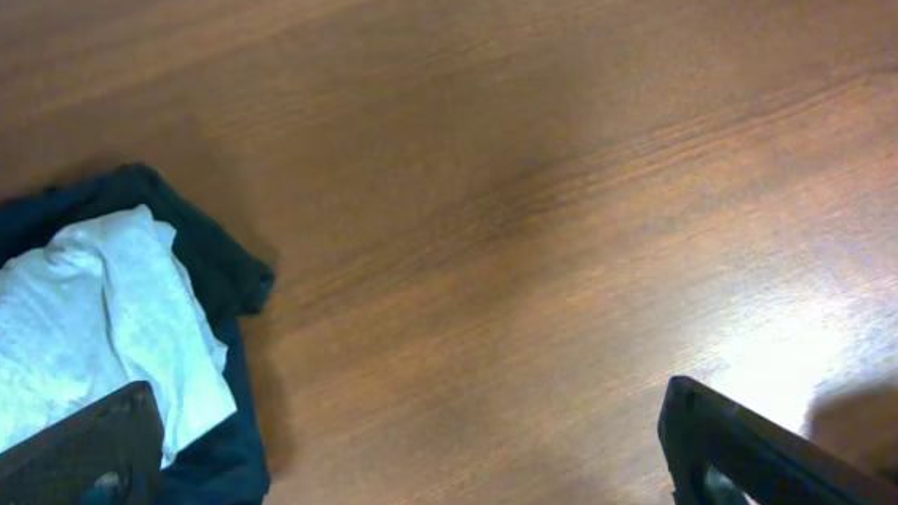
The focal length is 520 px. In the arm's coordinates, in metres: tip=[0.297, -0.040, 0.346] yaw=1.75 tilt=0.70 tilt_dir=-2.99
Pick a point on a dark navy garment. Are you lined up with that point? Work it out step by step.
Dark navy garment: at (216, 477)
Going straight down, the gripper lands at: (402, 363)
Offset right in the picture ≈ -0.132 m
Offset up in the picture ≈ -0.080 m
Picture right, in the arm's axes = (cos(yaw), sin(yaw)) = (cos(1.75), sin(1.75)) = (-0.178, 0.984)
Picture up, in the arm's axes = (-sin(yaw), cos(yaw)) = (-0.984, -0.178)
Move = offset right · picture right + offset up · picture up = -0.132 · (-0.178, 0.984) + (-0.080) · (-0.984, -0.178) = (0.102, -0.116) m
Target = tip + move = (0.297, -0.040) + (0.102, -0.116) = (0.399, -0.156) m
Length of the move = √(0.102² + (-0.116)²) = 0.154 m
Lined up (within 0.02 m)? 0.154 ≥ 0.02, so no
